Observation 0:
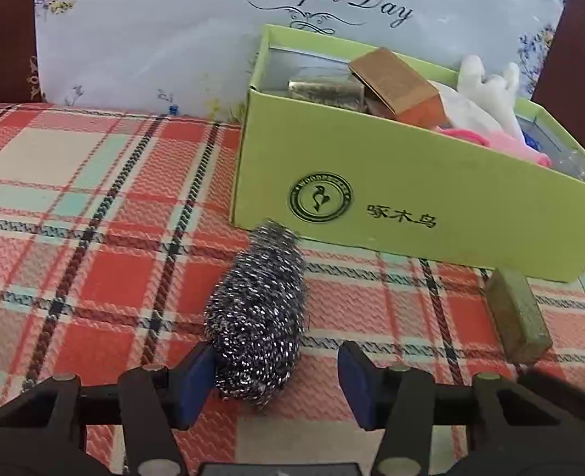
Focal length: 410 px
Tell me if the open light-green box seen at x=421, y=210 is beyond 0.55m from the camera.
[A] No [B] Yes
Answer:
A
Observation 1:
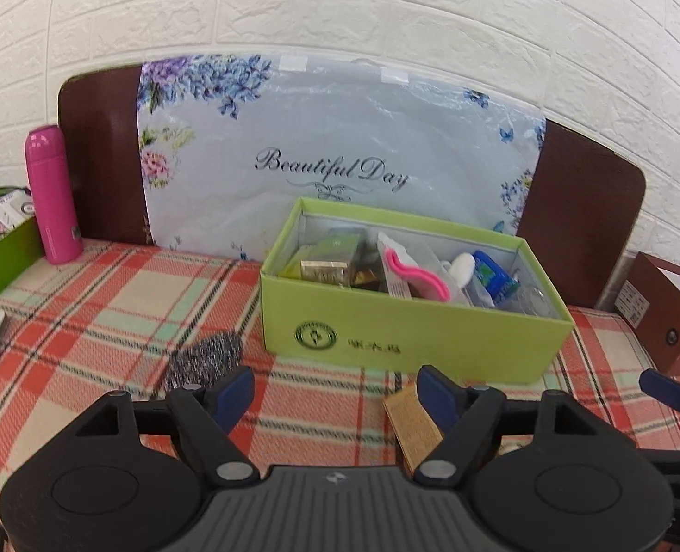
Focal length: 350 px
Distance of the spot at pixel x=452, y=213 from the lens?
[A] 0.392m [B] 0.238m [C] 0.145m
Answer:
A
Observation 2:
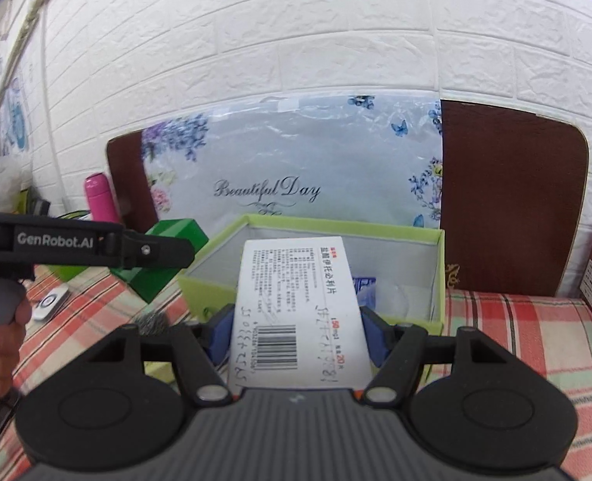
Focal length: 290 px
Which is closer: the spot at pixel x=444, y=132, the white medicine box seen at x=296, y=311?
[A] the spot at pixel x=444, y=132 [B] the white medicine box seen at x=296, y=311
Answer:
B
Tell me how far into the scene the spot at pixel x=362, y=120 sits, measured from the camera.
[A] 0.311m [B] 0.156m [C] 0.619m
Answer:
A
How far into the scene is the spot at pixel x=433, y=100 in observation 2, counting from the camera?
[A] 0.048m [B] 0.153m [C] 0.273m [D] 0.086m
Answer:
C
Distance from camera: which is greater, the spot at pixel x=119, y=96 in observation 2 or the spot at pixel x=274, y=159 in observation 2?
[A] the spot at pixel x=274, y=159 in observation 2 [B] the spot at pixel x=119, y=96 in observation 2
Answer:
B
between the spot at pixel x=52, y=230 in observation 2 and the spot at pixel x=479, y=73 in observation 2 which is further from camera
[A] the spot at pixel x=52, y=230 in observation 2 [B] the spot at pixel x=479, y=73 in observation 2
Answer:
B
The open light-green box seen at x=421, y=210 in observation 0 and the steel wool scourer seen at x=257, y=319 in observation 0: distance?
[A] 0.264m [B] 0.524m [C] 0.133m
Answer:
C
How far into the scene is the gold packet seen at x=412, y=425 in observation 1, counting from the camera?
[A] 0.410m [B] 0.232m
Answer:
B
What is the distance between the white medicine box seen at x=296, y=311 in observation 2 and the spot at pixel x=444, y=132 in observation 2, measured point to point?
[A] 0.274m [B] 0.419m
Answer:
A
